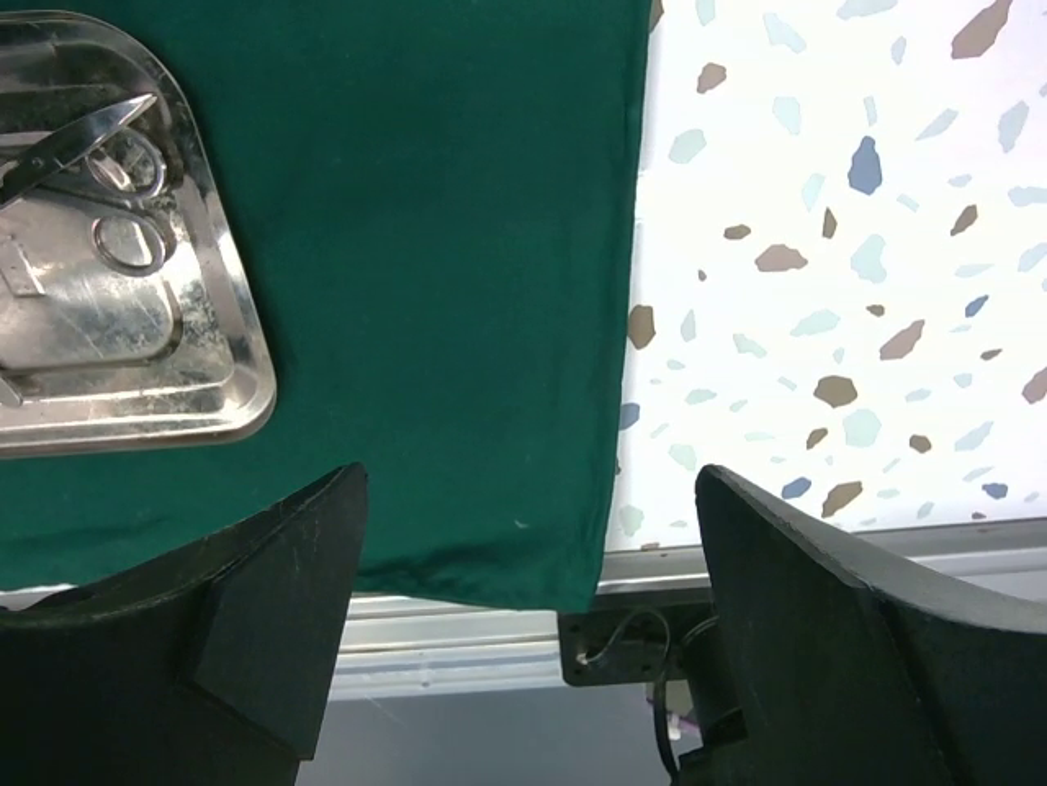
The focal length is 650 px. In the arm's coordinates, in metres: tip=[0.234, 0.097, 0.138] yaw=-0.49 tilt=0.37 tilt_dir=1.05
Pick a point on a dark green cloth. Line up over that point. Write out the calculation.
Dark green cloth: pixel (422, 159)
Where the gripper would land: (530, 292)
Offset right in the image ≈ -0.039 m
Offset up in the image ≈ 0.052 m
Image right, in the arm's axes = (cos(yaw), sin(yaw)) = (cos(-0.49), sin(-0.49)) = (0.882, -0.471)
Image up, in the arm's axes = (-sin(yaw), cos(yaw)) = (0.471, 0.882)
Move = offset right × image right + offset up × image up = -0.039 × (0.882, -0.471) + 0.052 × (0.471, 0.882) = (-0.010, 0.064) m
Target = tip + move = (0.234, 0.097) + (-0.010, 0.064) = (0.224, 0.161) m
Distance to move = √((-0.010)² + 0.064²) = 0.065 m
Already lined up (within 0.02 m)? 0.065 ≥ 0.02, so no
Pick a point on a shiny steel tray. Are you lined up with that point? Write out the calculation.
Shiny steel tray: pixel (133, 343)
Where the gripper would land: (530, 292)
Offset right in the image ≈ -0.168 m
Offset up in the image ≈ -0.021 m
Image right, in the arm's axes = (cos(yaw), sin(yaw)) = (cos(-0.49), sin(-0.49)) = (0.882, -0.471)
Image up, in the arm's axes = (-sin(yaw), cos(yaw)) = (0.471, 0.882)
Move = offset right × image right + offset up × image up = -0.168 × (0.882, -0.471) + (-0.021) × (0.471, 0.882) = (-0.158, 0.061) m
Target = tip + move = (0.234, 0.097) + (-0.158, 0.061) = (0.076, 0.158) m
Distance to move = √((-0.158)² + 0.061²) = 0.169 m
Lined up (within 0.02 m)? 0.169 ≥ 0.02, so no
